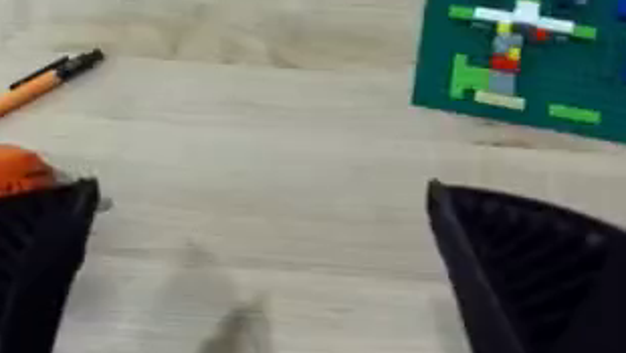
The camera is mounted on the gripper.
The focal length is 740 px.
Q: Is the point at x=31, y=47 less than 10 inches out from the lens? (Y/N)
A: N
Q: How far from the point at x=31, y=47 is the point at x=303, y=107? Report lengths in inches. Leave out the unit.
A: 8
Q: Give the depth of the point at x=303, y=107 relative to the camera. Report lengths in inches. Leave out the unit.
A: 19
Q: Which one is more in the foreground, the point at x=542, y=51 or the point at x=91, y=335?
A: point at x=91, y=335
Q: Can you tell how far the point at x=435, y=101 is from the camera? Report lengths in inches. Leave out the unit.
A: 19
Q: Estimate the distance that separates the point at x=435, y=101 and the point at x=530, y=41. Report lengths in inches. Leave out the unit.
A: 3
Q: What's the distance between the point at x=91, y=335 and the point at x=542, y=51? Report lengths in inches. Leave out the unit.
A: 14
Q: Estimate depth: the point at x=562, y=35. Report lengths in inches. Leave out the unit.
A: 20
